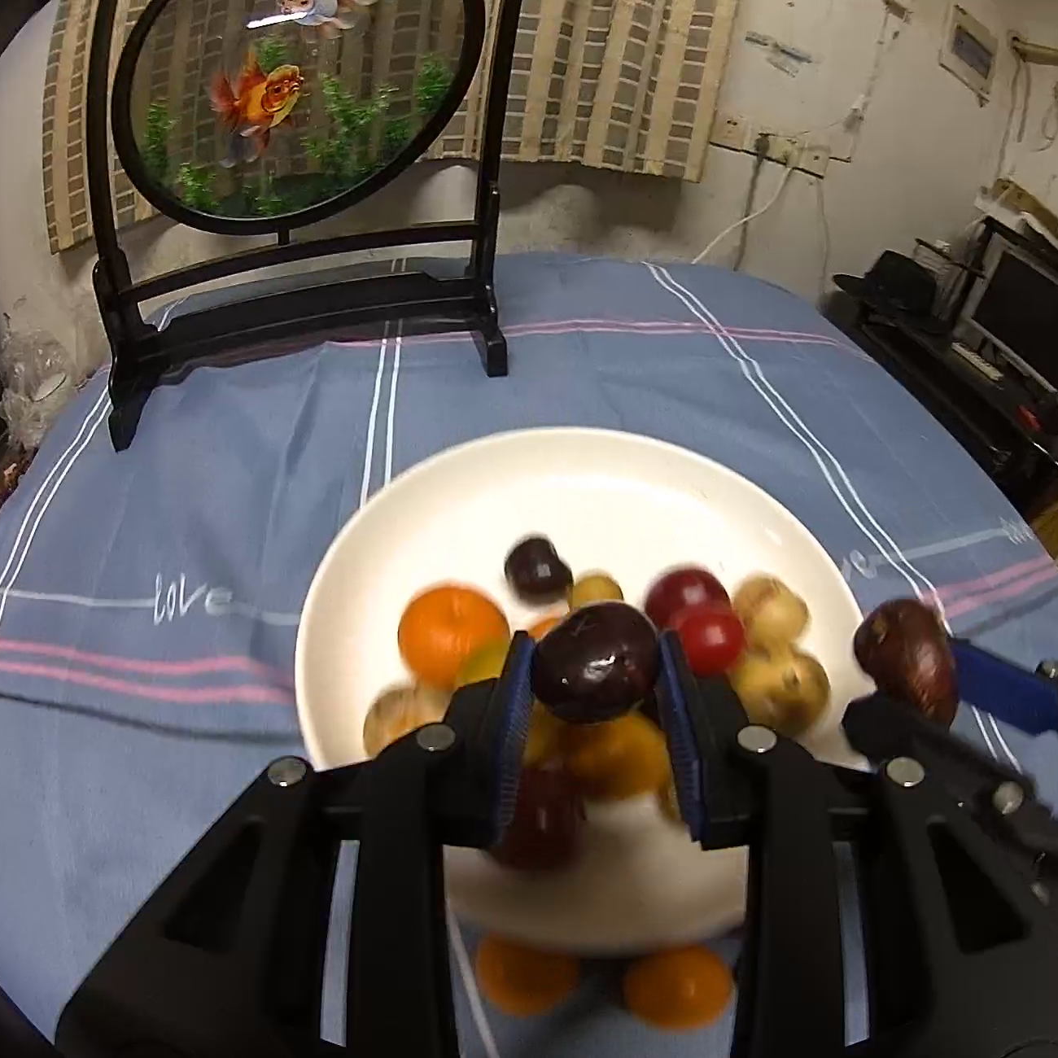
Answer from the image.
Question: How much jaw opening does the dark plum-like fruit at [595, 666] require? [m] No need to be exact. Reply in plain English.
Answer: In reality, the dark plum-like fruit at [595, 666] is 0.03 metres wide.

Question: What distance separates the plate at [627, 504] from the orange fruit at [446, 622]? [m] No need to be exact. Reply in plain English.
Answer: The Euclidean distance from the plate at [627, 504] to the orange fruit at [446, 622] measures 0.13 metres.

Question: depth of the plate
[m] No need to be exact. Reply in plain English.
Answer: The plate sits 0.28 metres from the camera.

Question: Which has more distance from the camera: the dark plum-like fruit at [595, 666] or the orange fruit at [446, 622]? Reply in plain English.
Answer: Of the orange fruit at [446, 622] and the dark plum-like fruit at [595, 666], the one farther from the camera is the orange fruit.

